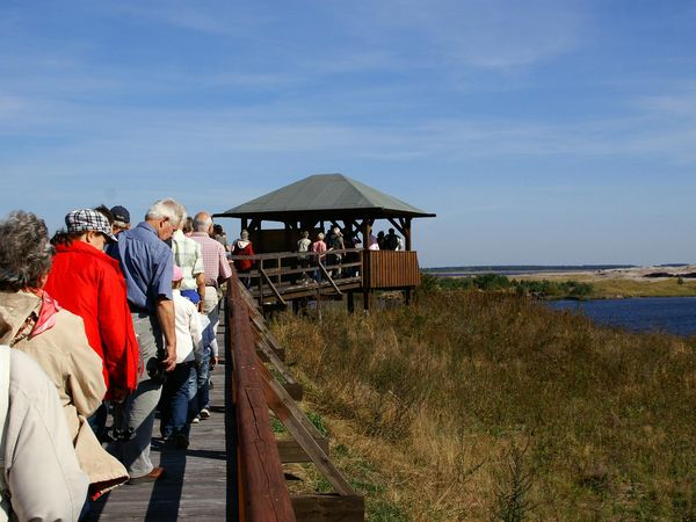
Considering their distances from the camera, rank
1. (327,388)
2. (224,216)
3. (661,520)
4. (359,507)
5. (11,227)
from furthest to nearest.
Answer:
(224,216), (327,388), (661,520), (359,507), (11,227)

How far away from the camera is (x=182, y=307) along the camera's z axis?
254 inches

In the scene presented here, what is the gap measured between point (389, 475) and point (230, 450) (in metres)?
3.44

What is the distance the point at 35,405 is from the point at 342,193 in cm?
2502

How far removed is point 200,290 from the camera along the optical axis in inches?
316

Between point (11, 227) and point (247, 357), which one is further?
point (247, 357)

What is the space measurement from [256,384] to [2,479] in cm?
170

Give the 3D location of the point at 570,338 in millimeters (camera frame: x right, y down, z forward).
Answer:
(4997, 1735, 20703)

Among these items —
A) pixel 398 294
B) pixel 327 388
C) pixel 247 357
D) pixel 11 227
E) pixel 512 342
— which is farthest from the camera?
pixel 398 294

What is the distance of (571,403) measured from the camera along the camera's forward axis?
14719mm

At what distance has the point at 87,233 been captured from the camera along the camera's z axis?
470cm

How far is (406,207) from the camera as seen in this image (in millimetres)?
28625

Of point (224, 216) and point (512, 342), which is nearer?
point (512, 342)

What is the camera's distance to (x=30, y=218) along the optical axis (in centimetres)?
335

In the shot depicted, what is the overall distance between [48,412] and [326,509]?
343 cm

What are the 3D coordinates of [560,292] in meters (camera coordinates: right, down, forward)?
(18.33, 2.75, 79.25)

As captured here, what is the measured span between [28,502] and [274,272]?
18.1m

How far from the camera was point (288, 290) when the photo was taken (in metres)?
21.1

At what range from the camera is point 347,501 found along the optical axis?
5.80 meters

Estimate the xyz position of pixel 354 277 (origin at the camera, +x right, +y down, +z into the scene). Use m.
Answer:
(0.17, 0.46, 25.03)

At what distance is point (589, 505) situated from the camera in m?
9.85

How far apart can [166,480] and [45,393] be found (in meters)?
3.52

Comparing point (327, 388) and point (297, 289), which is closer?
point (327, 388)
